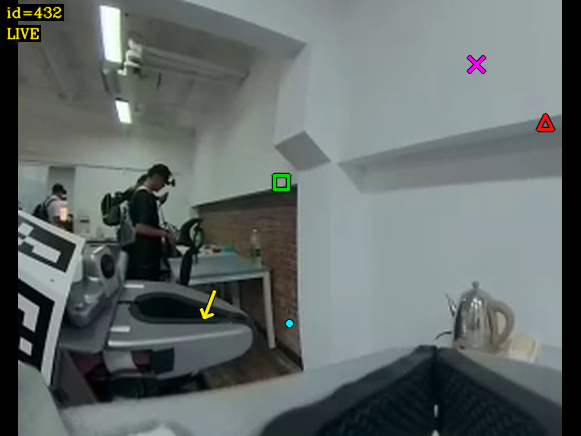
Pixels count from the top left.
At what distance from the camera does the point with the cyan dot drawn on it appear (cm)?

231.3 centimetres

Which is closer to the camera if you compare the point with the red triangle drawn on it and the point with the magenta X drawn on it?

the point with the red triangle drawn on it

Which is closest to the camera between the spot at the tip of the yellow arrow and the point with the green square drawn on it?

the spot at the tip of the yellow arrow

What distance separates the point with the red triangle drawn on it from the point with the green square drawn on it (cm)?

173.8 centimetres

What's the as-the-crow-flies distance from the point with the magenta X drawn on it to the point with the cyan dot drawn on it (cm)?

214.1 centimetres

